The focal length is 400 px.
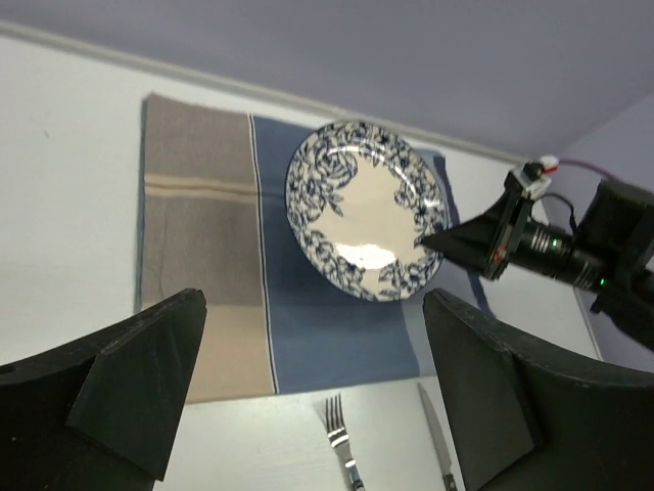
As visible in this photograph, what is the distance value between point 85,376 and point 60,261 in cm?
42.2

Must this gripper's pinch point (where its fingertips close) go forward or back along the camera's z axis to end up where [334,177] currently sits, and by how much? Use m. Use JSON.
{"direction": "forward", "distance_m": 0.304}

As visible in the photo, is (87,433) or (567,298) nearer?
(87,433)

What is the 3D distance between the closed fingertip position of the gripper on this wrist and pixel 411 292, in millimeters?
312

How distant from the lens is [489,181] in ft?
2.74

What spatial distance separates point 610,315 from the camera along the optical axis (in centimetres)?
39.9

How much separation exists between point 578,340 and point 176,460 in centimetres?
72.4

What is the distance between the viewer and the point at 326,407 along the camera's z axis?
486mm

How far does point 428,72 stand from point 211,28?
356mm

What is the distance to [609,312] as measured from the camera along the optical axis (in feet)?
1.31

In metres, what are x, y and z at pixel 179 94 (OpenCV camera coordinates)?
(-0.220, -0.229, 0.581)

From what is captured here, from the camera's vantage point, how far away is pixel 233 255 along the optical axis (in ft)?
1.68

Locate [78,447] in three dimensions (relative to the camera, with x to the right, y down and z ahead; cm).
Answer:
(-4.8, 3.8, 7.6)

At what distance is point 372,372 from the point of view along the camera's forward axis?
0.53 m

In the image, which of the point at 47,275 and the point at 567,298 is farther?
the point at 567,298

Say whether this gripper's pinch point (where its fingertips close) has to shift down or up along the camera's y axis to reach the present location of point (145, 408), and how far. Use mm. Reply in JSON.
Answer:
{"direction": "down", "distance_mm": 24}

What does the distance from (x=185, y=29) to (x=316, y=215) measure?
1.168ft

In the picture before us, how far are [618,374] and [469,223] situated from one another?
1.403ft

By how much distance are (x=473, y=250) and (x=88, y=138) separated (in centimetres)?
48.8

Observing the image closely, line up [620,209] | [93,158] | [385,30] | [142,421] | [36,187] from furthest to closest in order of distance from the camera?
[385,30] > [93,158] > [36,187] > [620,209] > [142,421]

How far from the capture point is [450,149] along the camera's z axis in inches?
32.20

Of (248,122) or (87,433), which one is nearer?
(87,433)

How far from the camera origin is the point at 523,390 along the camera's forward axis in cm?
7.5

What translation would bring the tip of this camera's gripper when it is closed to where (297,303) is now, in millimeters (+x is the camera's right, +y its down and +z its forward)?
(-36, 52, 374)

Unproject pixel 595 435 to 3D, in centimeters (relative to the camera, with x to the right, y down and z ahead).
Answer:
(3.8, 2.6, 5.6)

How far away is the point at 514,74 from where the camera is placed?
69.8 cm

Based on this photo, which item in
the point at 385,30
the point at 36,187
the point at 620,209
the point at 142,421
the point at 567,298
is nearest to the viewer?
the point at 142,421
